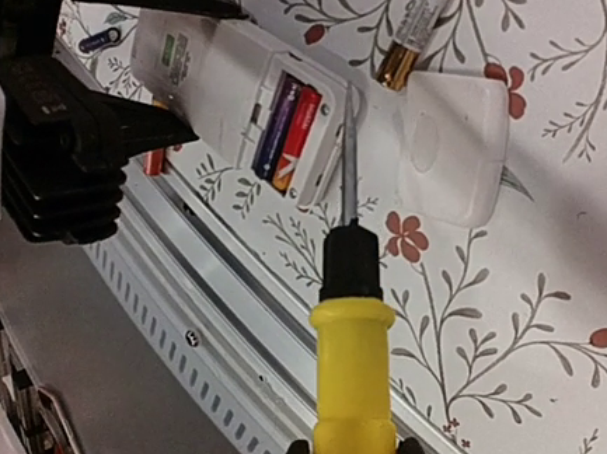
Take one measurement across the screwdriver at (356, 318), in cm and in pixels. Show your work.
Physical span ≈ 1.8 cm
Opposite edges: (310, 319), (394, 318)
Apparent span = √((394 - 310)² + (319 - 318)²) = 84 px
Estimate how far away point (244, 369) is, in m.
0.24
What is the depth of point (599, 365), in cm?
14.1
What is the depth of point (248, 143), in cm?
18.7
